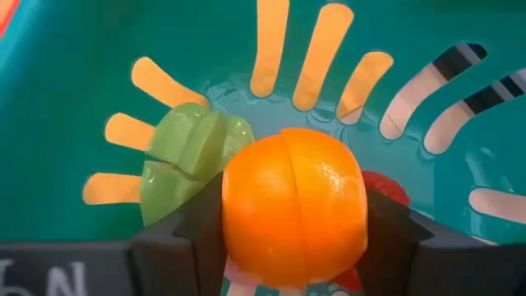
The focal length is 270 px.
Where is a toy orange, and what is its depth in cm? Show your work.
Pixel: (294, 202)
Edges: (223, 208), (366, 208)
Size in the image = 366 − 223 = 143 px
True size ≈ 4.1 cm
Depth = focal length × true size / size in the image = 270 × 4.1 / 143 = 7.7 cm
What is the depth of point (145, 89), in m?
0.119
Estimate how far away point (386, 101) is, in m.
0.148
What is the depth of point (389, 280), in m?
0.069
